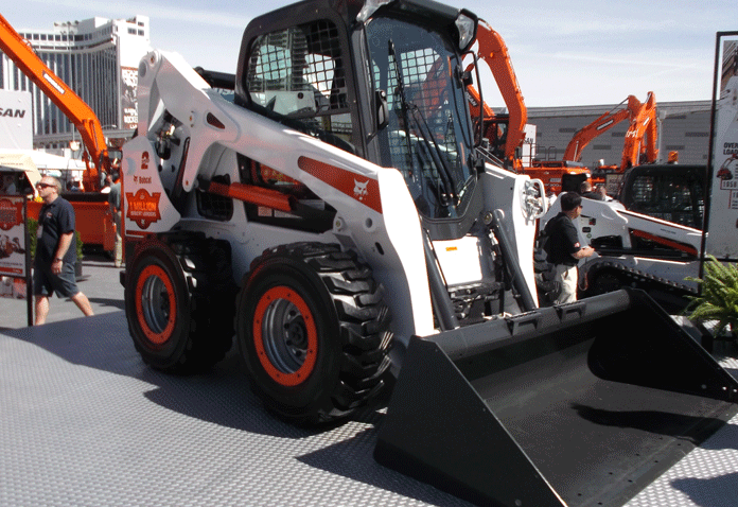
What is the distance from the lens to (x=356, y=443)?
333cm

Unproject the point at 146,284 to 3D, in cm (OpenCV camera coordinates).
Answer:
(-158, 22, 479)

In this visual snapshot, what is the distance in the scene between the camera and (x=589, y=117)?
47238mm

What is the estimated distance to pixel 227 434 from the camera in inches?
136

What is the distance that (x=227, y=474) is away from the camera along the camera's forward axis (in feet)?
9.71

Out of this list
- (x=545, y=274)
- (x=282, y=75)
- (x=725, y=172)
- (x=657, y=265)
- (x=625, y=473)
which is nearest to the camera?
(x=625, y=473)

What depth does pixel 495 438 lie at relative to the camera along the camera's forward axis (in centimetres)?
258

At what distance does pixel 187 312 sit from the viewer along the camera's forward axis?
4242 mm

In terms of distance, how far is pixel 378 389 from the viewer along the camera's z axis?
3.42m

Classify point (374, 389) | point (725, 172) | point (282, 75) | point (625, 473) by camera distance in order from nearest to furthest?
1. point (625, 473)
2. point (374, 389)
3. point (282, 75)
4. point (725, 172)

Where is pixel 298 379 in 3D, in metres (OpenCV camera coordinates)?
(-0.37, 0.65, 3.49)

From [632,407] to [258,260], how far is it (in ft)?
7.20

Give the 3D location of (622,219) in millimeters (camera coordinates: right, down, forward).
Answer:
(3275, -444, 8636)

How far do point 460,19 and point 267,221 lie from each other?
6.30 feet

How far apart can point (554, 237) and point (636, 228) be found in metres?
2.65

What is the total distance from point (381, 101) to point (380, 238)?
0.87m

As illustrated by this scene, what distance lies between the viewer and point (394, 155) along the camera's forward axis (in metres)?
4.07

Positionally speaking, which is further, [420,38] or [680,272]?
[680,272]

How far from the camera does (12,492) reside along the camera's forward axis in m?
2.80

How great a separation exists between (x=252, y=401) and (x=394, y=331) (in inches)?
40.6

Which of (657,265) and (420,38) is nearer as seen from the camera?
(420,38)

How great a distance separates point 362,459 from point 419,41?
2.69 m

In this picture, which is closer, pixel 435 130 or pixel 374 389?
pixel 374 389
